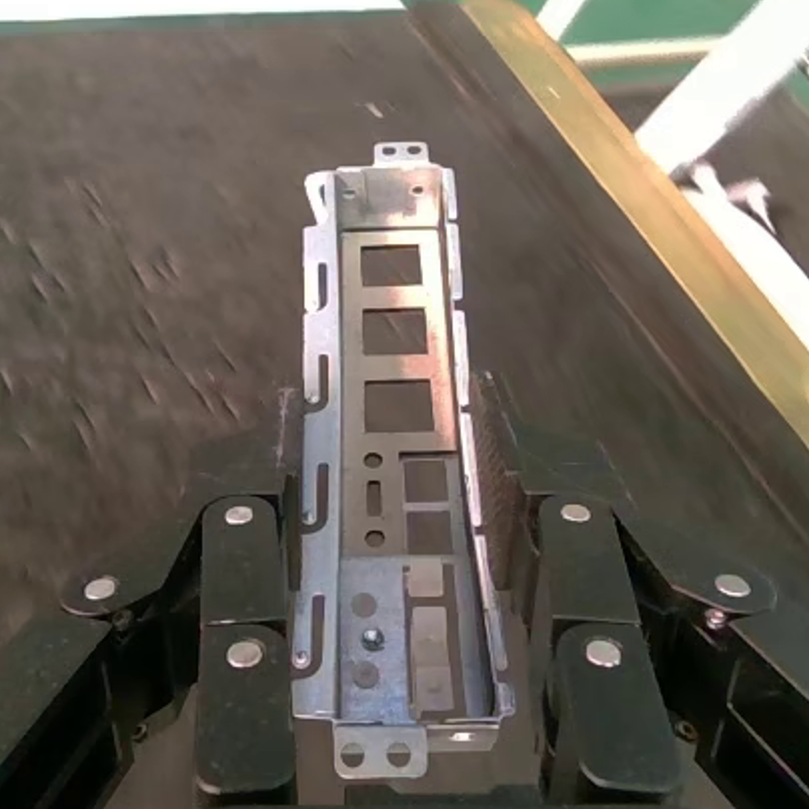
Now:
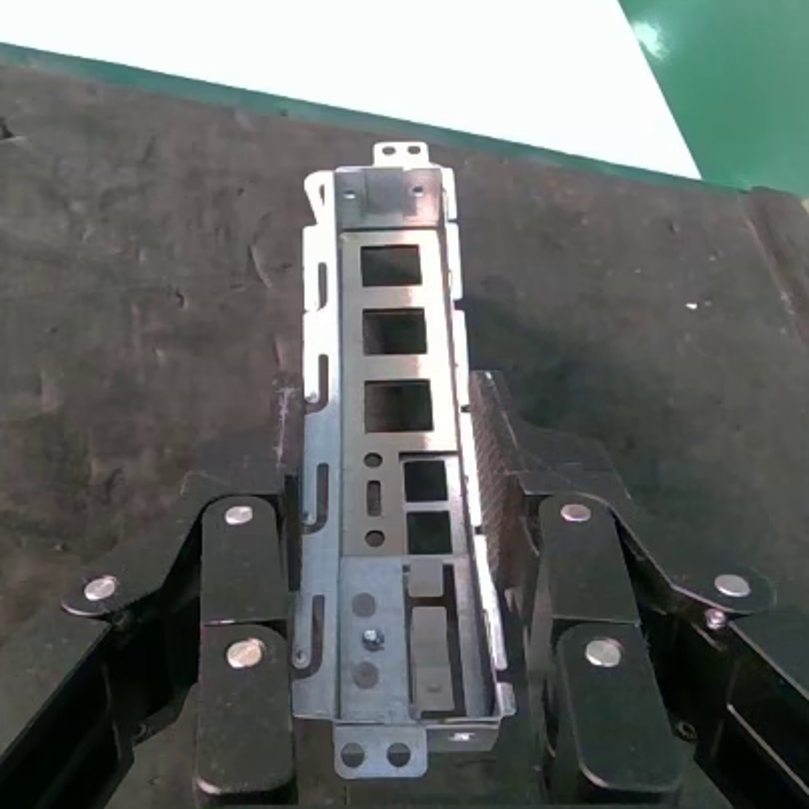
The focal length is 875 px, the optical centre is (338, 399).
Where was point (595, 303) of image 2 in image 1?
[289, 130]
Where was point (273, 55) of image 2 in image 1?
out of view
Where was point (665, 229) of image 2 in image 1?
[341, 55]
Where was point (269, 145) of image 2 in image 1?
out of view
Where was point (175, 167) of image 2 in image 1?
out of view
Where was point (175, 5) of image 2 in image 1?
out of view
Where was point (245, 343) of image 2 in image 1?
out of view
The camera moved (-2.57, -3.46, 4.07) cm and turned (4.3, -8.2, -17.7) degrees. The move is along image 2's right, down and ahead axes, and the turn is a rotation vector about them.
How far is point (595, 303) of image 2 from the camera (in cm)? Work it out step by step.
In image 1: (289, 130)
Lens distortion: small
Without the rotation = (289, 130) rotated by (-4.3, 8.2, 17.7) degrees = (486, 214)
Disparity in x = 486 - 595 = -109 px
Pixels from centre = 486 - 338 = 148 px
Depth = (focal length × move right - pixels from centre × move ahead) / disparity = (875 × (-2.57) - 148 × 4.07) / (-109) = (-2248.75 - 602.36) / (-109) = -2851.11 / (-109) = 26.2 cm
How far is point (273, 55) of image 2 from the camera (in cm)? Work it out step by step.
In image 1: out of view, so can't triangulate
Depth by eye ≈ 28.2 cm
